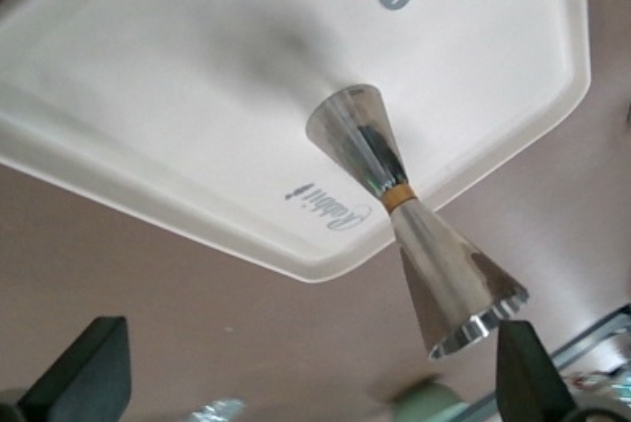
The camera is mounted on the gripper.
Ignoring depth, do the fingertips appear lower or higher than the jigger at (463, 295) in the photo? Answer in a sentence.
The fingertips are lower in the photo.
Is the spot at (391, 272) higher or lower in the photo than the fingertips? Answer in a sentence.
In the photo, the spot at (391, 272) appears higher than the fingertips.
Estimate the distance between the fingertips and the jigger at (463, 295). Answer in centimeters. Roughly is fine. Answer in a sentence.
The Euclidean distance from the gripper fingertips to the jigger is 8 cm.
